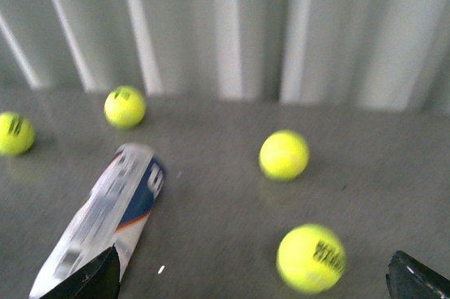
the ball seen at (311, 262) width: 6.7 centimetres
